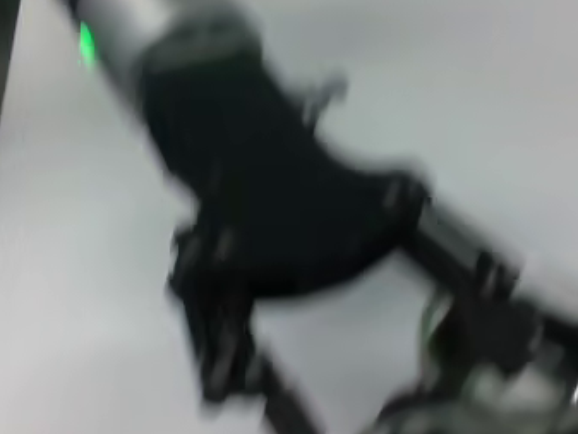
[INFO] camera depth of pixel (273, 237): 12.3 inches
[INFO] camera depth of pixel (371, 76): 23.3 inches
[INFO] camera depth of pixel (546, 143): 21.3 inches
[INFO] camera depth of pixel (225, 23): 14.1 inches
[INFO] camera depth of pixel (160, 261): 20.0 inches
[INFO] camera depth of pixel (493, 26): 24.2 inches
